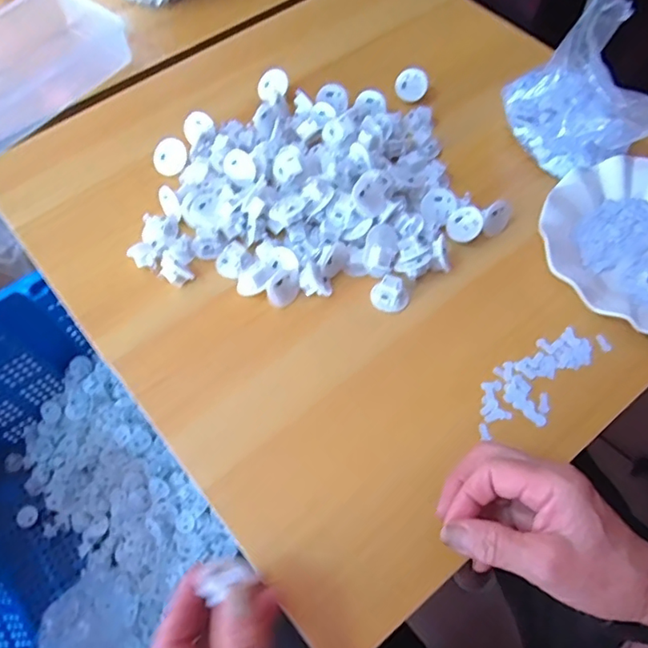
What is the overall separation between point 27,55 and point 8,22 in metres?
0.049

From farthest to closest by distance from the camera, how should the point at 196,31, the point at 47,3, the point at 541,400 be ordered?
the point at 196,31 > the point at 47,3 > the point at 541,400

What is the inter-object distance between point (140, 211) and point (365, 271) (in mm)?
239

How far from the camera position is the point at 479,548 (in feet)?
0.977

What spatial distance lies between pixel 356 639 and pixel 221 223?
358 millimetres

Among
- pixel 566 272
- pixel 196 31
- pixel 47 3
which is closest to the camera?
pixel 566 272

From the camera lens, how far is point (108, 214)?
555 mm

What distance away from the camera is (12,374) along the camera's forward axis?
34.23 inches

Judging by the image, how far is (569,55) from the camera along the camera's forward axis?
1.616ft

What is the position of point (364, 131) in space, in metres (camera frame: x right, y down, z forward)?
(0.039, -0.181, 0.527)

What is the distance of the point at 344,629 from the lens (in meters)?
0.347

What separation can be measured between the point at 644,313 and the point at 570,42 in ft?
0.821

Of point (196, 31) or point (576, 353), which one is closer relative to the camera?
point (576, 353)

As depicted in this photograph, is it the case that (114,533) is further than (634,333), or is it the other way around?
(114,533)

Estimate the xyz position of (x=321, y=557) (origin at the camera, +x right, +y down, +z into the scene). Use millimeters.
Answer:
(-1, 167, 374)

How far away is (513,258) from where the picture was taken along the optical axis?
1.565ft

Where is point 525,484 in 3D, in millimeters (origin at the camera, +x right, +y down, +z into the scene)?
(115, 92, 297)

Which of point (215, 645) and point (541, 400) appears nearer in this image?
point (215, 645)

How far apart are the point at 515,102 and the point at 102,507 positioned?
0.833m

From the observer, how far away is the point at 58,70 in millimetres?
837

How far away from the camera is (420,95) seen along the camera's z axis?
59.5 centimetres

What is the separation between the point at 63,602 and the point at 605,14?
0.998m

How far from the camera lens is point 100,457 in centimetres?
89.3
